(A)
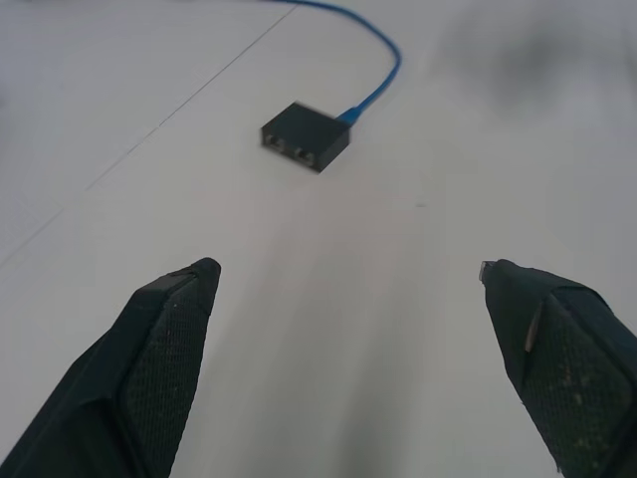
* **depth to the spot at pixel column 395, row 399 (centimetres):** 18.2
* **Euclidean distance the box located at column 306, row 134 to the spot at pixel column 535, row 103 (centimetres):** 20.8
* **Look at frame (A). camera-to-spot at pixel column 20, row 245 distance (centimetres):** 23.9
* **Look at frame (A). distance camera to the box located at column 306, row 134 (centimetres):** 28.9
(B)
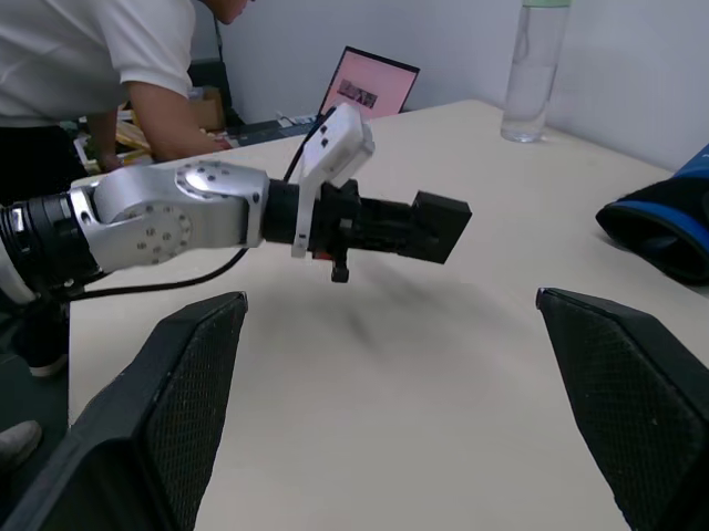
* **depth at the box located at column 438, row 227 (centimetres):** 33.0
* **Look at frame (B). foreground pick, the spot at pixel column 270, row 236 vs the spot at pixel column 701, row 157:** spot at pixel column 270, row 236
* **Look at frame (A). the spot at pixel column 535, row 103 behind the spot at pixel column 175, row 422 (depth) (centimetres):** 26.3
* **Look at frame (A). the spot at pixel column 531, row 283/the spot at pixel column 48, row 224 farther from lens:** spot at pixel column 48, row 224
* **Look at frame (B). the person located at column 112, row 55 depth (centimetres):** 73.9
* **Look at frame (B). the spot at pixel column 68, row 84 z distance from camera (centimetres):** 81.9
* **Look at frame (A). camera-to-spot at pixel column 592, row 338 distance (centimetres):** 6.2
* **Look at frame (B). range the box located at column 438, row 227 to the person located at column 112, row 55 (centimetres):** 70.7
